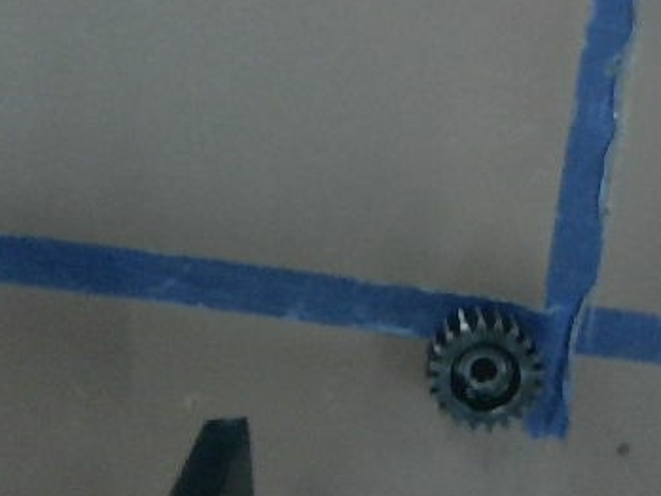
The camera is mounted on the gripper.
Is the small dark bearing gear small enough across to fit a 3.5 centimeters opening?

yes

